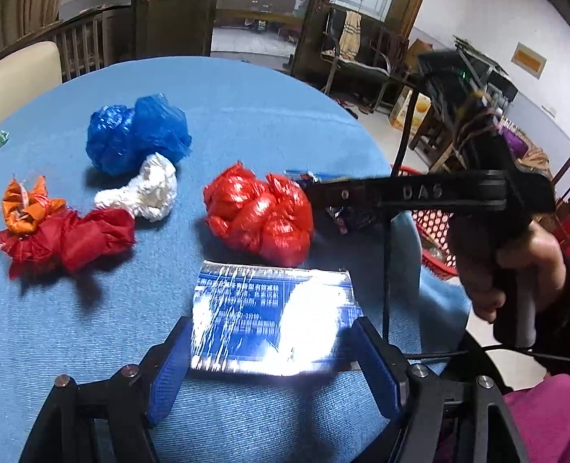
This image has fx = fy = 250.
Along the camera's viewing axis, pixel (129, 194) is 15 centimeters out.
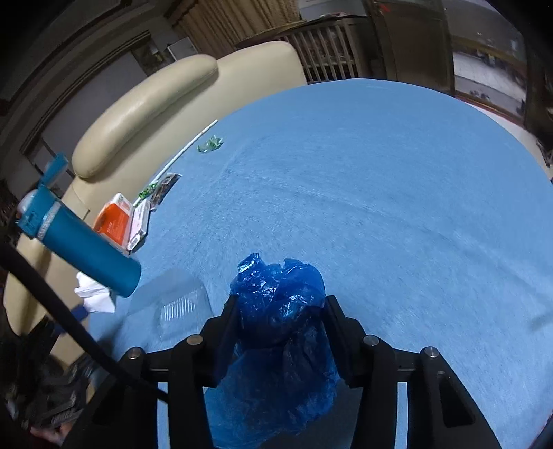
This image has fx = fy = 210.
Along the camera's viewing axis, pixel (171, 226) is 29 centimeters out.
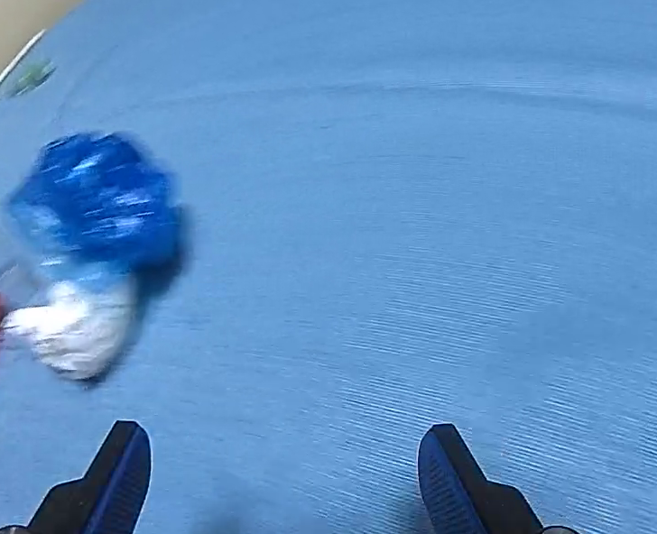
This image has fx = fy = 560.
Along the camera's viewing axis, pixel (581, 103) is 23 centimeters out.
